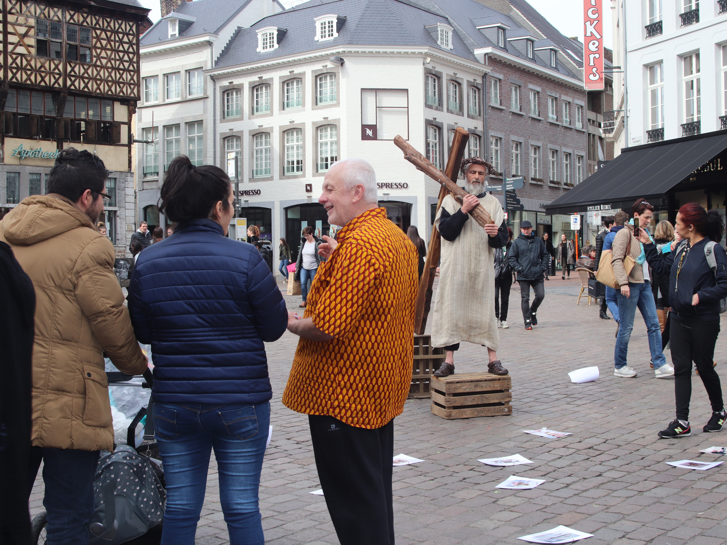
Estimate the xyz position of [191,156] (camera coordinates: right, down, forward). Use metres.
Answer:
(-8.99, -6.08, 39.53)

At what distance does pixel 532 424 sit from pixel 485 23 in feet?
127

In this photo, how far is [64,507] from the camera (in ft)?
9.18

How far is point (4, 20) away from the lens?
30.0 m

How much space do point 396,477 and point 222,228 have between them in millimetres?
2413

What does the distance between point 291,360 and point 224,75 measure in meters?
30.3

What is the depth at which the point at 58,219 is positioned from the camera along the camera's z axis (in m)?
2.82

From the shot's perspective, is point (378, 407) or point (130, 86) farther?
point (130, 86)

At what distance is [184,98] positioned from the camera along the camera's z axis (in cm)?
3856

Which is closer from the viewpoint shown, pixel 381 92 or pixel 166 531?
pixel 166 531

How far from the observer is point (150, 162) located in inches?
1596

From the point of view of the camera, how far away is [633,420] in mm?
6108

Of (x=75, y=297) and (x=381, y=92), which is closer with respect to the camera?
(x=75, y=297)

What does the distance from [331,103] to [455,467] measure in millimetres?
30994

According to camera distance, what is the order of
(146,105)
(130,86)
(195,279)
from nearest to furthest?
1. (195,279)
2. (130,86)
3. (146,105)

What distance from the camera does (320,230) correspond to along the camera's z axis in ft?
101

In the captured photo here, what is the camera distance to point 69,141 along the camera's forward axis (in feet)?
106

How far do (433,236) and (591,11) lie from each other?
2291 cm

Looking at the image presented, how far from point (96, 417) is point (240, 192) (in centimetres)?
3470

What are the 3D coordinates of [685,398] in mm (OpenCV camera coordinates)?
(2350, 917, 5477)

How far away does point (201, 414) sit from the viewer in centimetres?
278

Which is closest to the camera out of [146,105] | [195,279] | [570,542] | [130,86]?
[195,279]

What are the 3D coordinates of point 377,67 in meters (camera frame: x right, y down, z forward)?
(0.63, -9.26, 34.15)
